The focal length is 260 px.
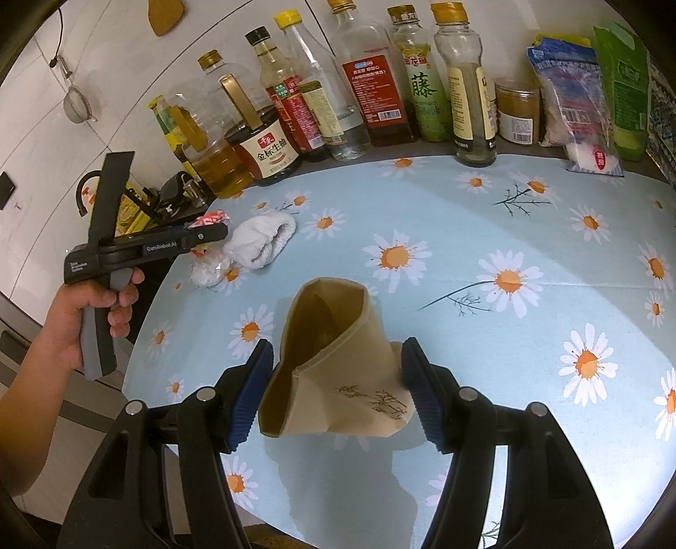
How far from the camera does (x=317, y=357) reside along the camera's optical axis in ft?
0.316

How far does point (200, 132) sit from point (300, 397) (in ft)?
1.470

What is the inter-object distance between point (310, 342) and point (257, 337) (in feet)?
0.465

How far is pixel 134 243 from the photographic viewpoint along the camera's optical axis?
0.161 m

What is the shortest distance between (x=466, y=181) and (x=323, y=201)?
178 millimetres

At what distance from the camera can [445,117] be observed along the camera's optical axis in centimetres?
27.6

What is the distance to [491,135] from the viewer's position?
21.8 cm

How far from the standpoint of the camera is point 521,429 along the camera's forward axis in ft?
0.190

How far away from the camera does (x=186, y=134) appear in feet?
1.091

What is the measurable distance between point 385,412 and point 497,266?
5.93 inches

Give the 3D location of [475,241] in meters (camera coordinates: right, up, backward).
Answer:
(0.127, 0.035, -0.207)

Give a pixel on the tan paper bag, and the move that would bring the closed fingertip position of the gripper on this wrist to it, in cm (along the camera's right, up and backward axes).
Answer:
[334,359], offset (-0.1, 0.6, 3.2)

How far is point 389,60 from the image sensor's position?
233 millimetres

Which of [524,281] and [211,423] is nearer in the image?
[211,423]

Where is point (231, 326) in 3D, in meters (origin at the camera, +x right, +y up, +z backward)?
(-0.113, -0.050, -0.266)

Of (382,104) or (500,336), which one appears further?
(382,104)

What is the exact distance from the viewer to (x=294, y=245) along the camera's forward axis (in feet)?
0.977

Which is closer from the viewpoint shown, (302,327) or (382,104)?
(302,327)
